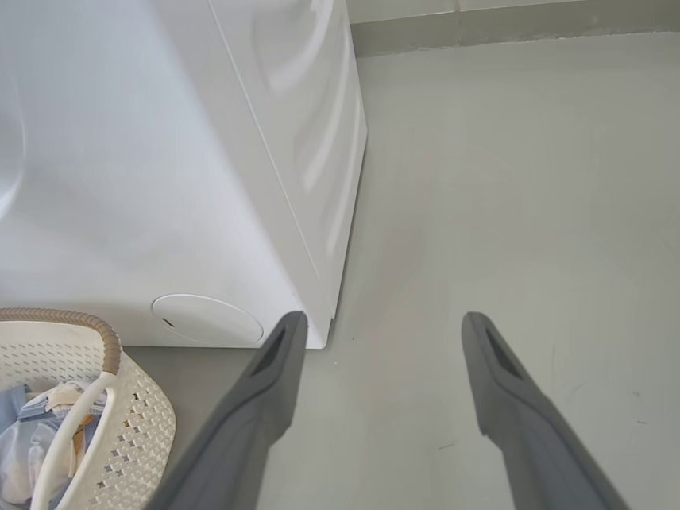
Give me the range from the camera to the point at (679, 144). [centimetres] A rough figure will do. Spell it out. -> Fifty-two centimetres
Give me the range from the camera to the grey skirting seen at (577, 14). [centimetres] A rough figure will do. Spell it out. -> Seventy-three centimetres
Give me the range from the camera to the basket seen at (134, 419). [centimetres] A rough figure will do. Spell it out. -> Thirty-four centimetres
Give me the range from the camera to the point at (453, 202). [centimetres] A rough figure will do. Spell it out. -> Fifty-four centimetres
Give me the range from the camera to the point at (264, 229). [centimetres] A rough figure will do. Spell it out. -> Twenty-eight centimetres
Give me the range from the camera to the point at (623, 389). [centimetres] A rough figure will do. Spell it out. -> Thirty-four centimetres
what is the distance from camera to the point at (90, 322) minus the distance to the point at (220, 453)
[centimetres] A rough figure will do. Spell it out. -> Twenty-nine centimetres
